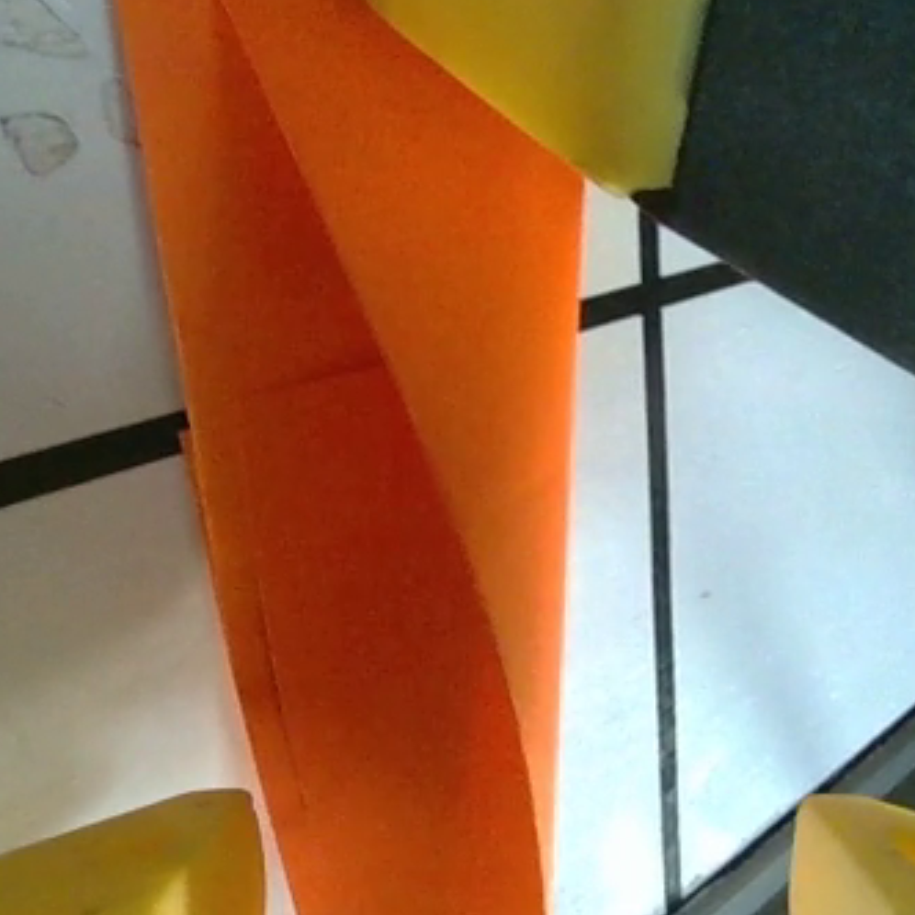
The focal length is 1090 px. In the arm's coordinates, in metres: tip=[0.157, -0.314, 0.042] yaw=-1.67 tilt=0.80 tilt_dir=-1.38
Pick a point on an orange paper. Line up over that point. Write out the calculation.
Orange paper: pixel (365, 235)
Going straight down, the gripper lands at: (330, 728)
Offset right in the picture ≈ 0.007 m
Offset up in the picture ≈ 0.050 m
Picture right, in the arm's axes = (cos(yaw), sin(yaw)) = (cos(-1.67), sin(-1.67)) = (-0.099, -0.995)
Picture up, in the arm's axes = (-sin(yaw), cos(yaw)) = (0.995, -0.099)
Move = offset right × picture right + offset up × picture up = 0.007 × (-0.099, -0.995) + 0.050 × (0.995, -0.099) = (0.049, -0.012) m
Goal = tip + move = (0.157, -0.314) + (0.049, -0.012) = (0.206, -0.326) m
Distance to move = √(0.049² + (-0.012)²) = 0.050 m
Lined up before moving (within 0.02 m)? 0.050 ≥ 0.02, so no
